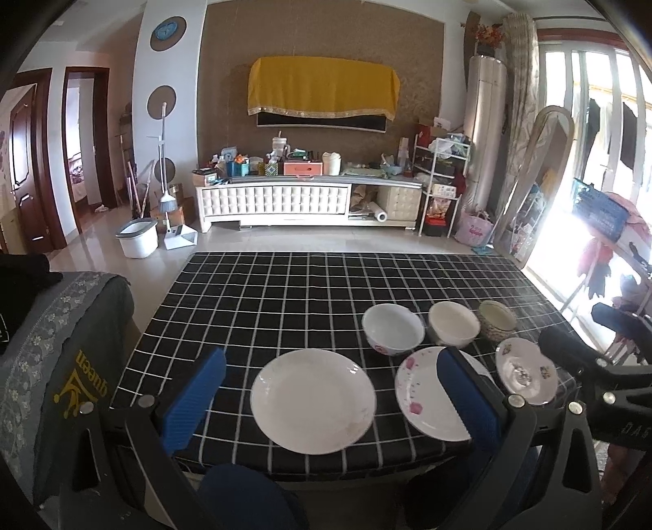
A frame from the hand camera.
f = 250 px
Need depth of pixel 183,429 from the camera.
Estimated at 64 millimeters.

whats closer to the camera pixel 186,199 or pixel 276,283
Pixel 276,283 is closer.

Determine whether pixel 258,133 is positioned farther from the camera than pixel 320,278. (Y/N)
Y

